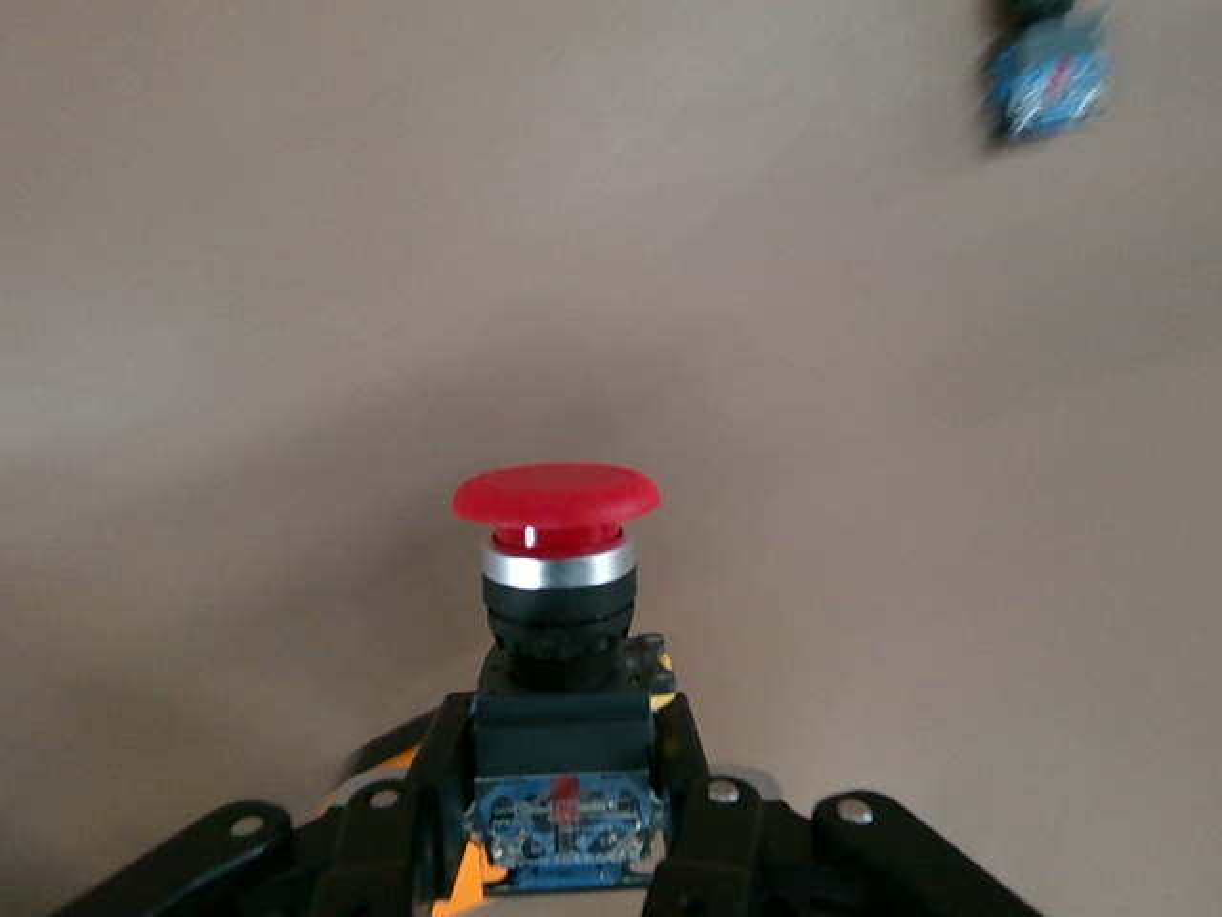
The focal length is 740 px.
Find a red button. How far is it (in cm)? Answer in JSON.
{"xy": [548, 511], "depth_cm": 12.8}
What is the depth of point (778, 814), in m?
0.117
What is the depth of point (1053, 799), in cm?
42.4
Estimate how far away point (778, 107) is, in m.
0.322
